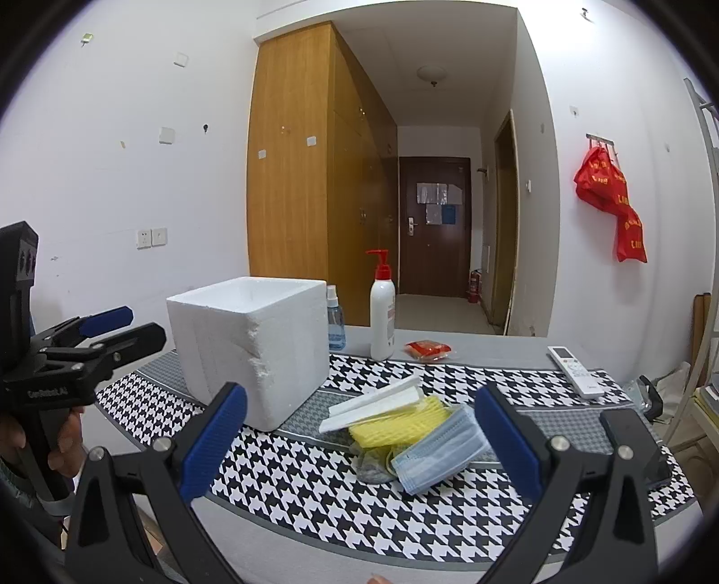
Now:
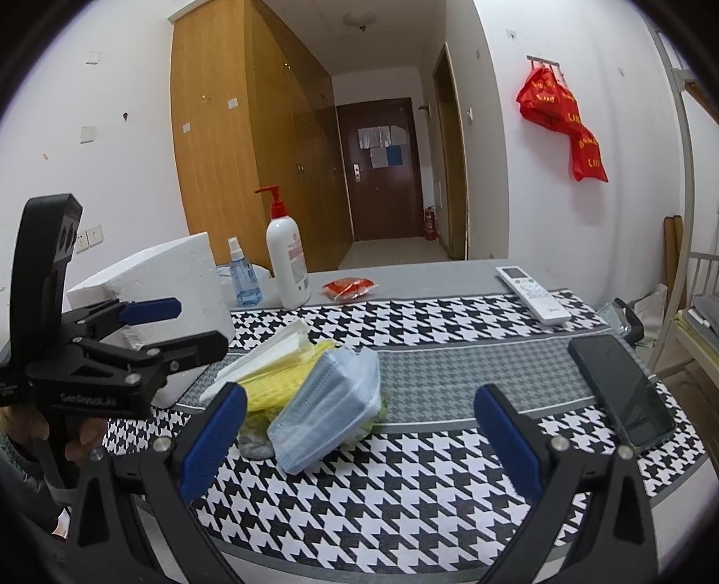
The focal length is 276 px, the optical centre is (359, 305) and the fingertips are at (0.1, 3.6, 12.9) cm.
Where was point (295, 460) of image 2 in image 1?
[419, 483]
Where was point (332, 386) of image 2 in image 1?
[462, 430]
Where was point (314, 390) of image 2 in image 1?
[447, 432]
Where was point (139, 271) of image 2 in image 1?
[276, 308]
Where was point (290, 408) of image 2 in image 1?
[420, 444]
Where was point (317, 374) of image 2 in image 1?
[453, 421]
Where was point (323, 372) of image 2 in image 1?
[458, 420]
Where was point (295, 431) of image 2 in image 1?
[421, 461]
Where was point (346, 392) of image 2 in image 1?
[473, 434]
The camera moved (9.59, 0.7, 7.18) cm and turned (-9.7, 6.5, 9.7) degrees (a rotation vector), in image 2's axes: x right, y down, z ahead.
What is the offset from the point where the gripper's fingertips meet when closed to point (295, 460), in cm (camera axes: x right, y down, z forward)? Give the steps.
Match in image 1: (419, 483)
Lens distortion: too large to triangulate
Estimated depth: about 16.6 cm
Right of the camera: about -4.4 cm
Down from the camera: about 10.8 cm
From the fingertips = (right, down, depth) - fingertips = (-4.4, 10.8, 16.6) - (0.1, 3.6, 12.9) = (-4.5, 7.2, 3.7) cm
Would the fingertips close on that exact spot? no
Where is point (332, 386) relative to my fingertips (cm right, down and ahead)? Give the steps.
Match in image 1: (462, 430)
Lens distortion: too large to triangulate
Estimated depth: about 16.5 cm
Right of the camera: about -1.7 cm
Down from the camera: about 5.0 cm
From the fingertips = (right, down, depth) - fingertips = (-1.7, 5.0, 16.5) - (0.1, 3.6, 12.9) = (-1.8, 1.4, 3.6) cm
Would the fingertips close on that exact spot? no
